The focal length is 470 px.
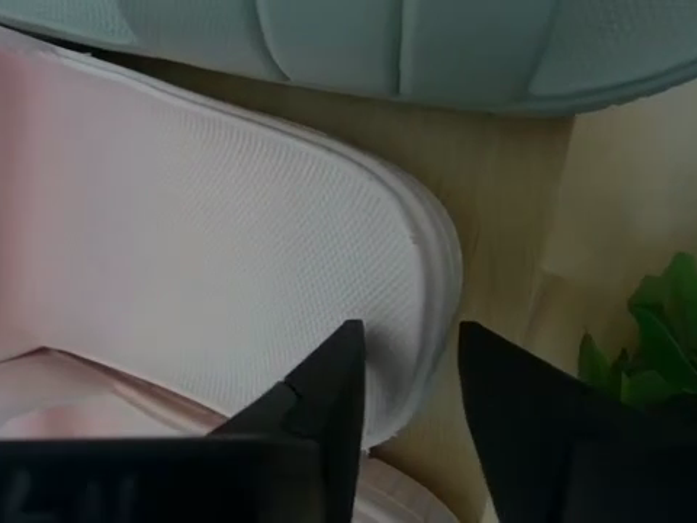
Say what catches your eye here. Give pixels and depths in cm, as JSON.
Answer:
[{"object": "pink slide", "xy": [192, 231], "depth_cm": 13.6}]

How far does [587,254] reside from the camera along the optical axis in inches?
9.60

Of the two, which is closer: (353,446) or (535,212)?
(353,446)

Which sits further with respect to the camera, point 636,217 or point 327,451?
point 636,217

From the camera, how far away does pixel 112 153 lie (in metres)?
0.141

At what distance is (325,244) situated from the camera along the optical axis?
118mm

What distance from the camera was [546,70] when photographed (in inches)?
3.35

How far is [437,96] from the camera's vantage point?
9.6 cm

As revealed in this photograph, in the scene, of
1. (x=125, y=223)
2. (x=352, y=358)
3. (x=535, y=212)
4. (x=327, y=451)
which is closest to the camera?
(x=327, y=451)

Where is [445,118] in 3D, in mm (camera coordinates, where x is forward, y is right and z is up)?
(118, 25, 36)

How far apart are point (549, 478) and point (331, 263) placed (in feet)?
0.231

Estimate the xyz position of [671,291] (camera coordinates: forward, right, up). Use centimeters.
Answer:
(16.2, 11.6, -1.1)

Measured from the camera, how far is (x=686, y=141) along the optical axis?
218 mm

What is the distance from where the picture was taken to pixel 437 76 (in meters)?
0.091

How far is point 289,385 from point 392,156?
0.073 metres

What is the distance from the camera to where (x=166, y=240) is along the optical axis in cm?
14.0

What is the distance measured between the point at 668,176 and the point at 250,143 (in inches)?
8.23

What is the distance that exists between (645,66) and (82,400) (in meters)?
0.174
